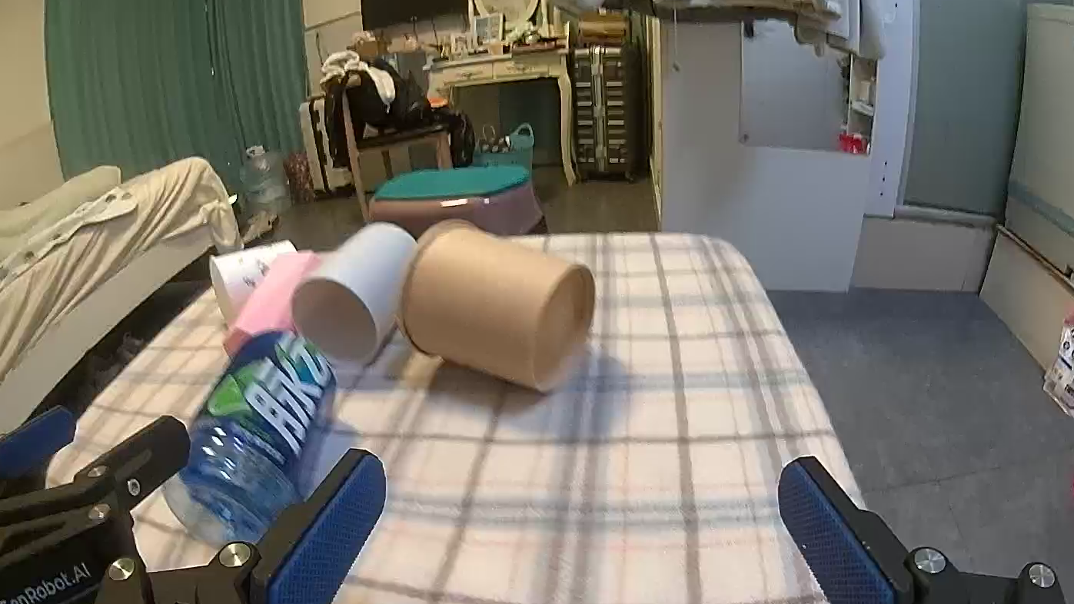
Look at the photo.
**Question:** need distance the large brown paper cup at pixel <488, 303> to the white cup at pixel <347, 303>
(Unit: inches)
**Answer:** roughly 4.3 inches

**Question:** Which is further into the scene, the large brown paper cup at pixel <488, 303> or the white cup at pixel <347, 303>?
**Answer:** the white cup

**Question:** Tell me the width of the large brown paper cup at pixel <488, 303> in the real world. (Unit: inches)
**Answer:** roughly 2.9 inches

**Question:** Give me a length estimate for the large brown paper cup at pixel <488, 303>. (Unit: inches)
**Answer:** roughly 4.4 inches

